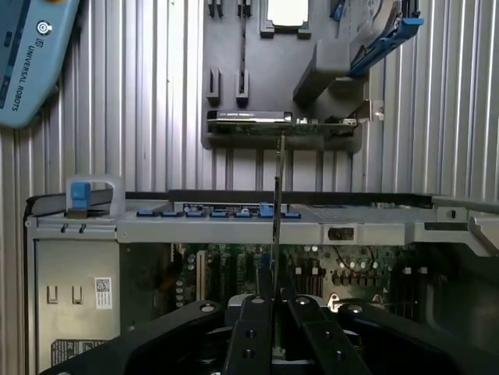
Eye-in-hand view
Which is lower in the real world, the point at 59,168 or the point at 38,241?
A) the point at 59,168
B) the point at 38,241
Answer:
A
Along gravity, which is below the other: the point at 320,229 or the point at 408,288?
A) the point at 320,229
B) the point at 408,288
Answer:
B
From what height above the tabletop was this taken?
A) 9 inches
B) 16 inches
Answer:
B
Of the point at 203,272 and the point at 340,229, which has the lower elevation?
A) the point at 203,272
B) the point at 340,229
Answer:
A
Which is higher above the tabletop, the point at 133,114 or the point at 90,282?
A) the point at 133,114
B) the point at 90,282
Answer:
B
